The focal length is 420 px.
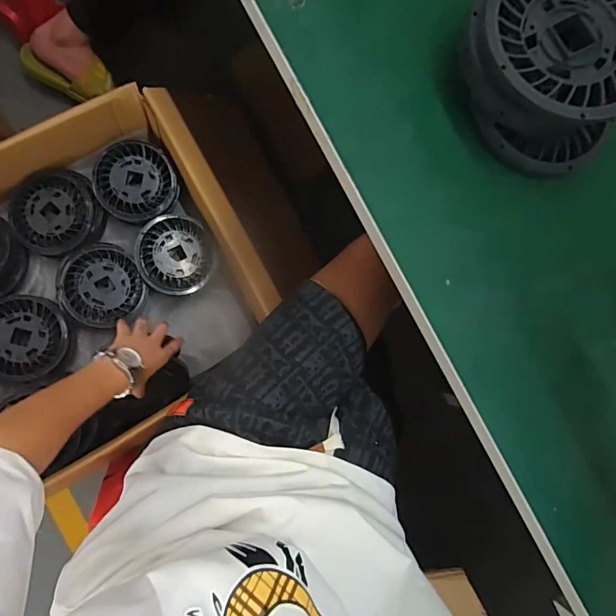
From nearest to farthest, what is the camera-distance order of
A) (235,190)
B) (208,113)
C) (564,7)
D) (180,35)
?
1. (564,7)
2. (180,35)
3. (208,113)
4. (235,190)

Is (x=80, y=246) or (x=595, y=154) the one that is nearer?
(x=595, y=154)

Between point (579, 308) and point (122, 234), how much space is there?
69.3cm

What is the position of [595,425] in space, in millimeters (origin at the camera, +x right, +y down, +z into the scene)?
(250, 104, 385)

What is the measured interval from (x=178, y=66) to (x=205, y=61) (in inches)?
2.87

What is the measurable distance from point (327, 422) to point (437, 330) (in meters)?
0.188

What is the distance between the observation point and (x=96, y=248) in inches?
26.46

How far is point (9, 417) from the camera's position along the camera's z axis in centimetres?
39.9

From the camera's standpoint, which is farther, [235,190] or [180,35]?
[235,190]

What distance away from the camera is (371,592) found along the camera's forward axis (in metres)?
0.381

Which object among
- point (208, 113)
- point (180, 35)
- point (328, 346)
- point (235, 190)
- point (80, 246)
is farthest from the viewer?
point (235, 190)

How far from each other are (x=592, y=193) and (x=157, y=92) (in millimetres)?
604

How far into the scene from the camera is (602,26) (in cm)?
33.6

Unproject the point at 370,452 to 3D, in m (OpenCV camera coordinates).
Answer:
(0.071, 0.169, 0.491)

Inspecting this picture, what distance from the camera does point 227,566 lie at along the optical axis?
30.5cm

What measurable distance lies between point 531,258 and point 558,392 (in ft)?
0.391

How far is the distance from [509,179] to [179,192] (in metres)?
0.534

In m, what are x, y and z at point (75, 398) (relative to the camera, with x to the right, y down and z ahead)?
(-0.272, 0.105, 0.461)

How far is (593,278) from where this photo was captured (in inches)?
15.44

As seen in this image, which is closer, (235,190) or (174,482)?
(174,482)

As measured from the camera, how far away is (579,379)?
0.380m

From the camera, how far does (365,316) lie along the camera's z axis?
20.27 inches

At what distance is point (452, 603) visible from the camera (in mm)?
720
